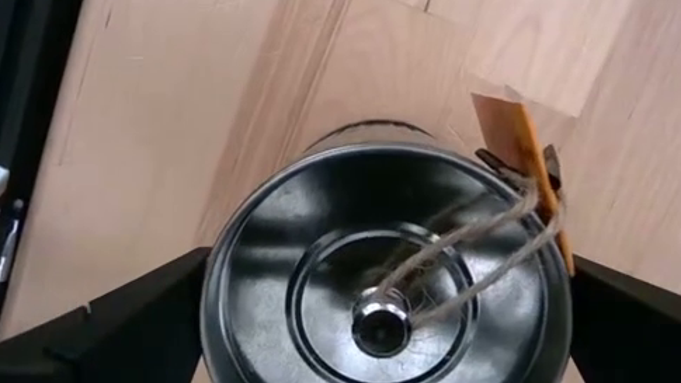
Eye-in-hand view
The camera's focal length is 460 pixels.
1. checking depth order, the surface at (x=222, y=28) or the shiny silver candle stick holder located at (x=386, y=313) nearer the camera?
shiny silver candle stick holder located at (x=386, y=313)
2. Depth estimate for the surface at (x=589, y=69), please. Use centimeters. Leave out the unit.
16.2
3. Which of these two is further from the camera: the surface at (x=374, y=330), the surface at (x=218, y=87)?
surface at (x=218, y=87)
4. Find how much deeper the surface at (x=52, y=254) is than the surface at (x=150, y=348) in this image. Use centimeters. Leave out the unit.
11.3
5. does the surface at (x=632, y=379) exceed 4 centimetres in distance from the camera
yes
